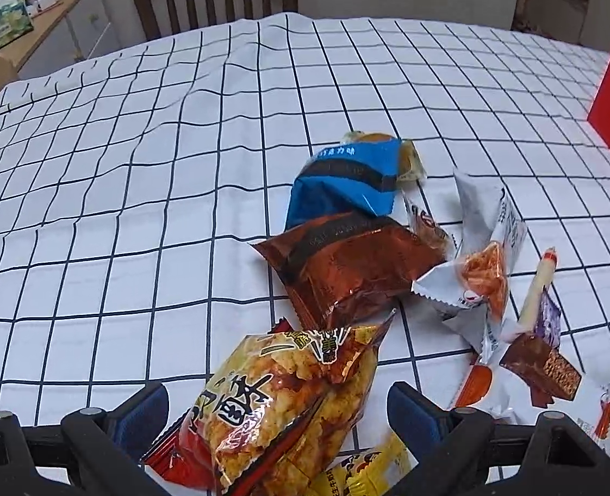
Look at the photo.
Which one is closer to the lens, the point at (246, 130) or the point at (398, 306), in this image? The nearer one is the point at (398, 306).
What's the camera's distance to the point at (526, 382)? The depth is 17.3 centimetres.
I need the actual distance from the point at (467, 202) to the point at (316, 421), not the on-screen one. Best guess: 17.5 centimetres.
